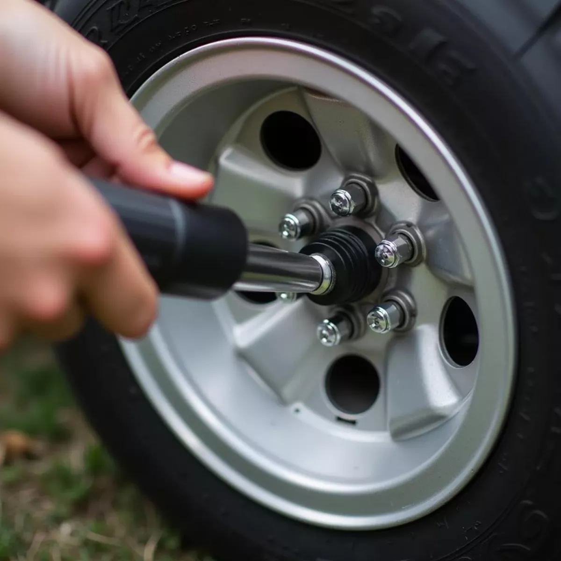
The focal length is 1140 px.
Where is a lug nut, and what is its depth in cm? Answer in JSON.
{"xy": [394, 250], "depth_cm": 69.9}
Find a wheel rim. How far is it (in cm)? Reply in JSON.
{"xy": [276, 350], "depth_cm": 80.8}
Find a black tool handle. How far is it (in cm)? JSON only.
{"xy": [181, 240], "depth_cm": 56.2}
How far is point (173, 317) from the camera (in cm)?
84.1
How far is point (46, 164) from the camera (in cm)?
51.4
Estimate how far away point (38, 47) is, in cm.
62.5
